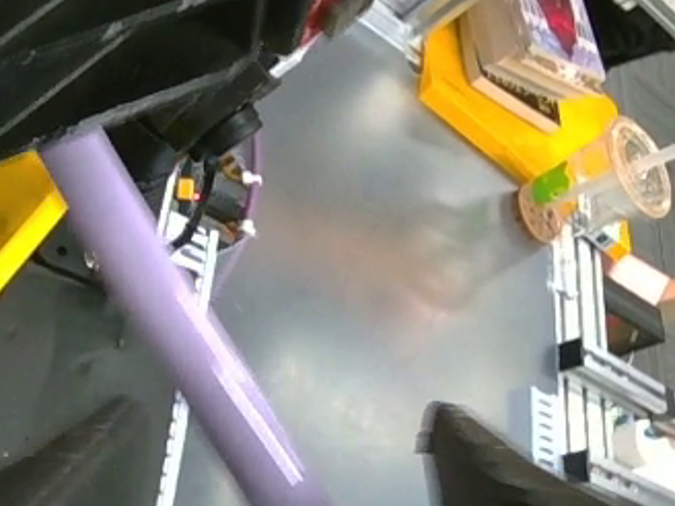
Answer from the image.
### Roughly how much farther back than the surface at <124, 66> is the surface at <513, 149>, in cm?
68.1

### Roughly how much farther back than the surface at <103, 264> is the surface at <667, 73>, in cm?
340.2

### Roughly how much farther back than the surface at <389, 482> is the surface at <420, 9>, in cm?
20.9

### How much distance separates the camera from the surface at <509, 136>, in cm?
81.8

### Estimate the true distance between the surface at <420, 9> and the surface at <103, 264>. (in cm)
69.5

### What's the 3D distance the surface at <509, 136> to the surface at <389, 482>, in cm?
39.6

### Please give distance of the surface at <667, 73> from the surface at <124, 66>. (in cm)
376.6

